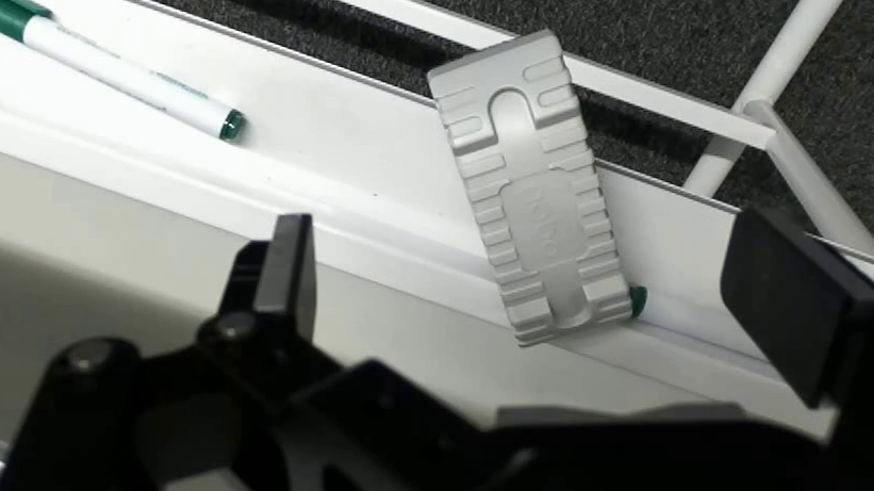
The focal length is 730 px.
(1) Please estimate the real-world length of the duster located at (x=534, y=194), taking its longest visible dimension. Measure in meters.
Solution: It measures roughly 0.119 meters.
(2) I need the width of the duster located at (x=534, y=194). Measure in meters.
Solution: I'd say 0.049 meters.
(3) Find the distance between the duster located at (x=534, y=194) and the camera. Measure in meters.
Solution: 0.280 meters from the camera.
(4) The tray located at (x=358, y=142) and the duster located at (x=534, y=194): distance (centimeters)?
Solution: ~9.5 centimeters
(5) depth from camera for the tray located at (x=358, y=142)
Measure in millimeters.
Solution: Roughly 336 millimeters from the viewpoint.
